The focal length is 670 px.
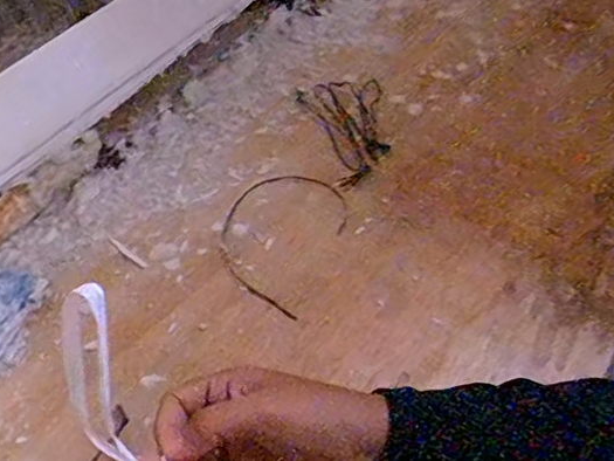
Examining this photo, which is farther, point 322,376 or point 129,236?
point 129,236

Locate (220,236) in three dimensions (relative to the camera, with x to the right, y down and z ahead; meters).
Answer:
(-0.072, 0.005, 0.562)

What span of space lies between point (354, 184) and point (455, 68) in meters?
0.207

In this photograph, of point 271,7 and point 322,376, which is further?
point 271,7

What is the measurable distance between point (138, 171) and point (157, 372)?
22.0 cm

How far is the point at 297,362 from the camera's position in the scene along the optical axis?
48.2 cm

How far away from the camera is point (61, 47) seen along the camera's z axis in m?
0.613

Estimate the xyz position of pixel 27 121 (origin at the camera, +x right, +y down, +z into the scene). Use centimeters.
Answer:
(-25.0, -9.8, 59.2)

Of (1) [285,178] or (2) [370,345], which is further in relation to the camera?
(1) [285,178]

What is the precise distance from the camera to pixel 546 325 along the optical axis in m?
0.499

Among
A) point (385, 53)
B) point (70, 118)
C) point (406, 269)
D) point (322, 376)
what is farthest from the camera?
point (385, 53)

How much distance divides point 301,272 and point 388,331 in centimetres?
8.5

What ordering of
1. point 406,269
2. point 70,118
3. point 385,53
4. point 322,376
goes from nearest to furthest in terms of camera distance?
1. point 322,376
2. point 406,269
3. point 70,118
4. point 385,53

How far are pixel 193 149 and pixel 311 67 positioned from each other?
170mm

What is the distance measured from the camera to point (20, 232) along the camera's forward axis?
0.563m

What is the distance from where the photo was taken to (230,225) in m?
0.571

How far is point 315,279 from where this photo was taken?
52.6 centimetres

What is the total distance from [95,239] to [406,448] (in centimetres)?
31.5

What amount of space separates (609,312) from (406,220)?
0.169m

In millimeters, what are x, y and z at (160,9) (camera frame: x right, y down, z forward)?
(-142, -214, 650)

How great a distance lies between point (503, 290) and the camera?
51.9 cm

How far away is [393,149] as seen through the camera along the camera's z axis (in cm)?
63.5

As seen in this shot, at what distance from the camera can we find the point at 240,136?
0.653 metres
